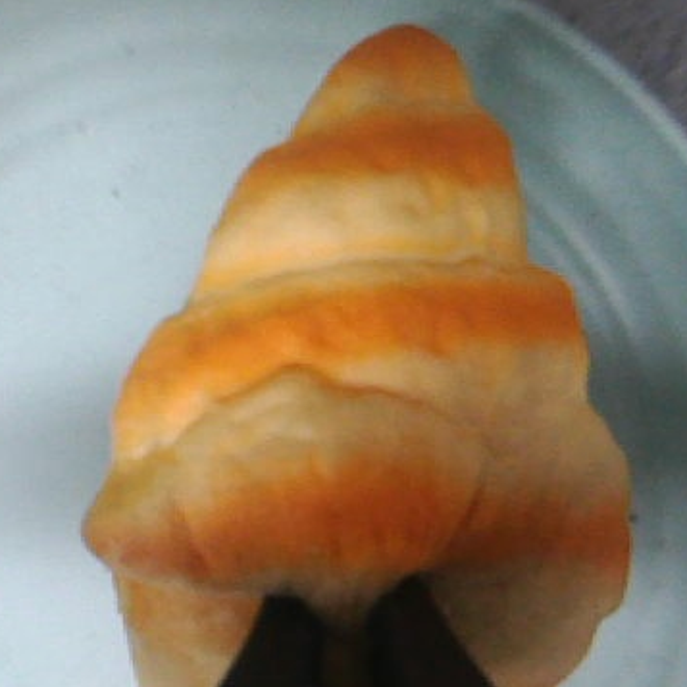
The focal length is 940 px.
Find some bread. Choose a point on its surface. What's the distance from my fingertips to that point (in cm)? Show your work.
Where the fingertips would meet: pixel (355, 649), depth ~ 11.7 cm
Bread: pixel (356, 414), depth ~ 10.8 cm
Forward = object depth - fingertip depth = 10.8 - 11.7 = -0.9 cm
Right of the fingertips ~ 0.0 cm
Down from the fingertips ~ -2.9 cm
Total distance = sqrt(forward**2 + right**2 + down**2) = sqrt((-0.9)**2 + 0.0**2 + (-2.9)**2) = 3.0 cm
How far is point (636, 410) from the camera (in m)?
0.186
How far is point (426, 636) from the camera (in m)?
0.097
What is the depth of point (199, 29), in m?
0.163
